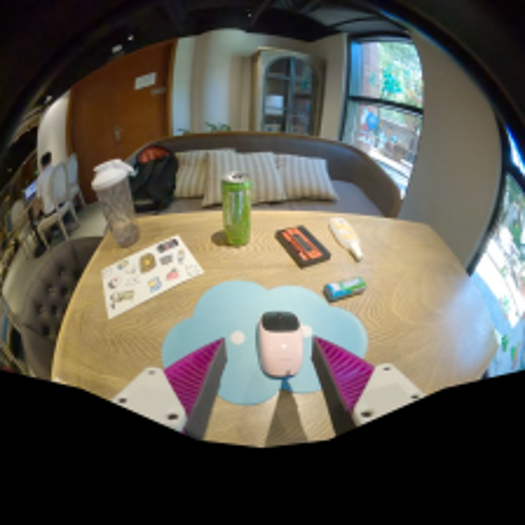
Could you tell me whether the small pink-white mouse would fit into a gap 40 millimetres wide? (yes/no)
No.
Which is the far one, the cushioned bench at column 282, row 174 or the printed sheet?
cushioned bench
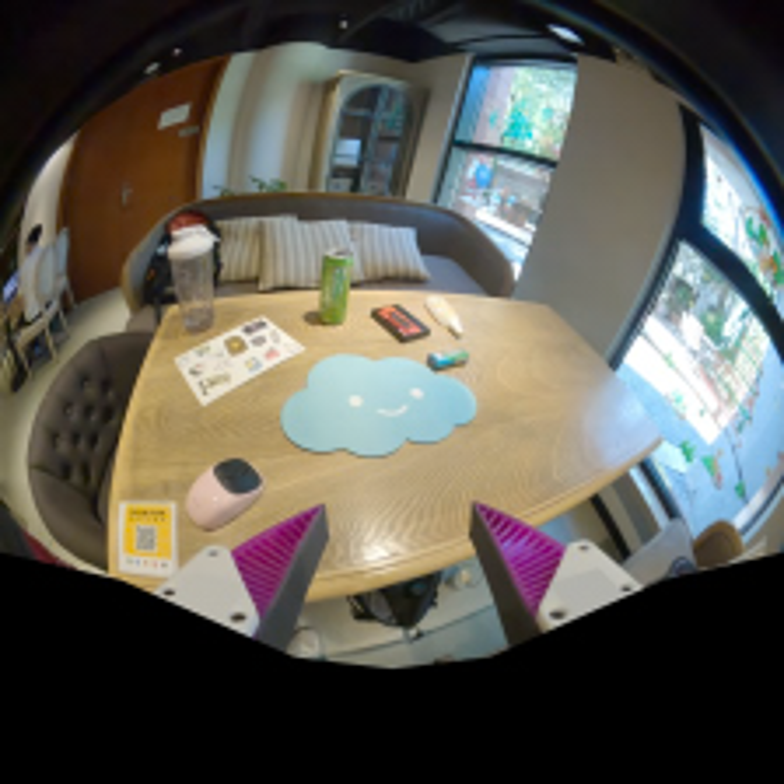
Which is the far one, the green can or the blue cloud-shaped mat?
green can
